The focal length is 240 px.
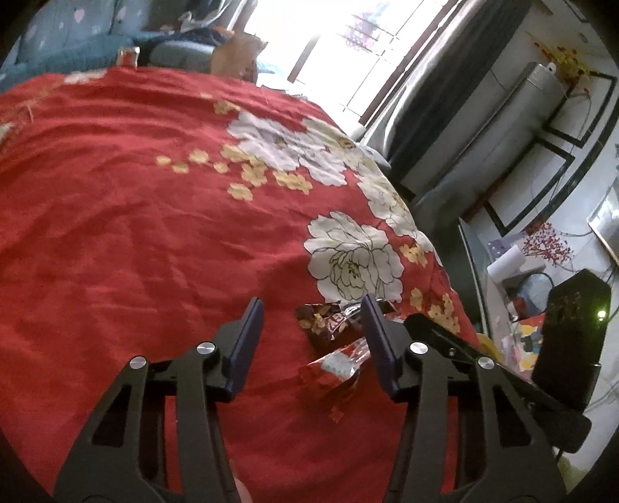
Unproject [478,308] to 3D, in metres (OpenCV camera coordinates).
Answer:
(0.617, 0.228, 0.690)

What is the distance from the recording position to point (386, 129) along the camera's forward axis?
1.61m

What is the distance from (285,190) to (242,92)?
28.5 cm

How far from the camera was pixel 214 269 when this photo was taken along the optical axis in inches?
5.45

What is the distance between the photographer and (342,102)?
192.3 centimetres

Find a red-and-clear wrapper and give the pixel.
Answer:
(337, 366)

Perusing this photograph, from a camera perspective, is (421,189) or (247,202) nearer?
(247,202)

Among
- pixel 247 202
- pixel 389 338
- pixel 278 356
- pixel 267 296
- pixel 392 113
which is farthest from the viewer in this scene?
pixel 392 113

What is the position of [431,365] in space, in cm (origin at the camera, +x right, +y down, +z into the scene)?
(4.1, 4.0, 6.5)

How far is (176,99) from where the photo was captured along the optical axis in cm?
23.8

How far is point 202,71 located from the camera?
1.02m

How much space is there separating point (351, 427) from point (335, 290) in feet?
0.34

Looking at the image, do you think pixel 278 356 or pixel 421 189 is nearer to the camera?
pixel 278 356

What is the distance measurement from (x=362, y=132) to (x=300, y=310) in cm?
131.4

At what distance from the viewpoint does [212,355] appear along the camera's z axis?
71 millimetres

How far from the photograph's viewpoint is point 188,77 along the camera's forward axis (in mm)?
315

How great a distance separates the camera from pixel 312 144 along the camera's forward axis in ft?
1.10

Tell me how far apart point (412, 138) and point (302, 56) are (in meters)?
1.24
